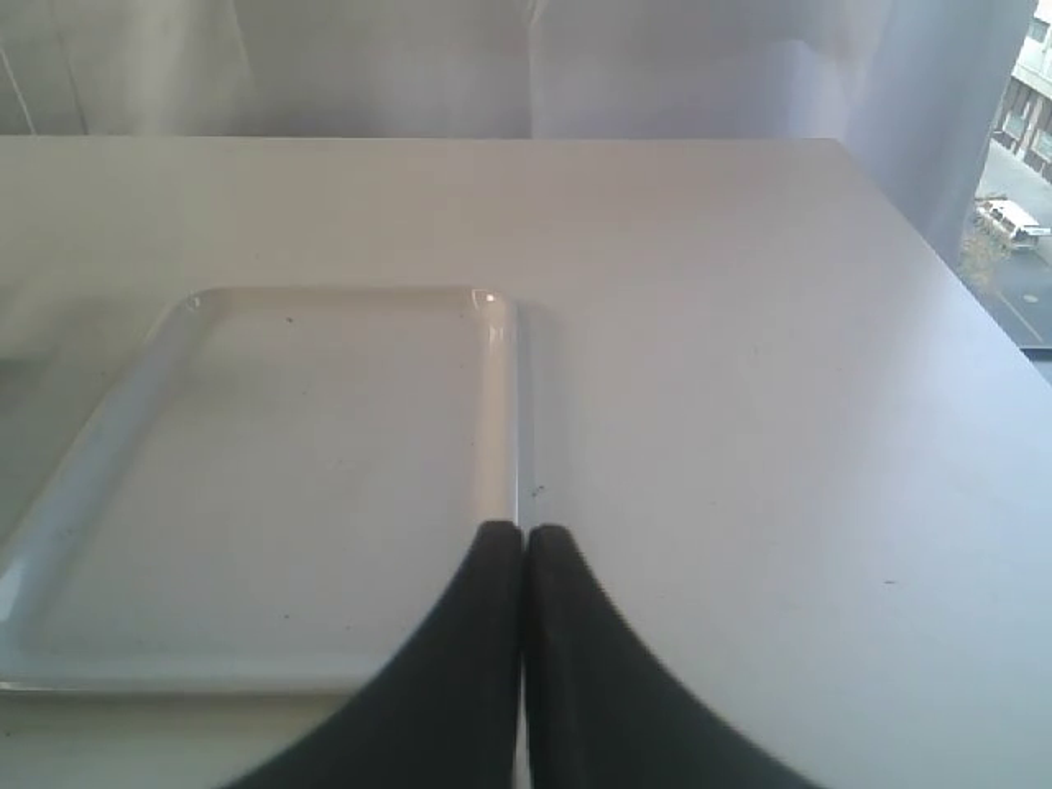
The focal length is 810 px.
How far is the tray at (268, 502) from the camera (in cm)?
35.2
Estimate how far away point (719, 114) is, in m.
0.689
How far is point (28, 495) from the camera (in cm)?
35.9
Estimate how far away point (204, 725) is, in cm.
27.2
